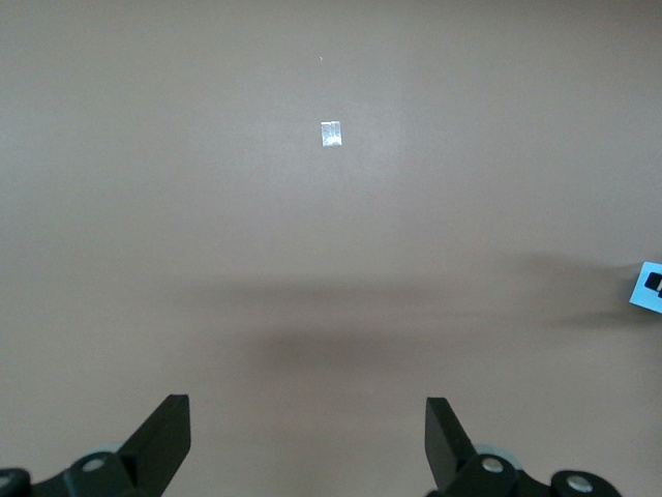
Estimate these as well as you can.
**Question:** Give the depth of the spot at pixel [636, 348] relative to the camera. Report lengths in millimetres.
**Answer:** 556 millimetres

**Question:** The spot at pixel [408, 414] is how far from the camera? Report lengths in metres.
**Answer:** 0.566 metres

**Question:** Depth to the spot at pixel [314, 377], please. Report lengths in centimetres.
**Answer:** 55.7 centimetres

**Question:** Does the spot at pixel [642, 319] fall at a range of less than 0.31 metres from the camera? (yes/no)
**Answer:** No

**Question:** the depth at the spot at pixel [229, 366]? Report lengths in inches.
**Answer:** 21.8 inches

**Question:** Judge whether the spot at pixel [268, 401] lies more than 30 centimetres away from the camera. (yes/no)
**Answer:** Yes

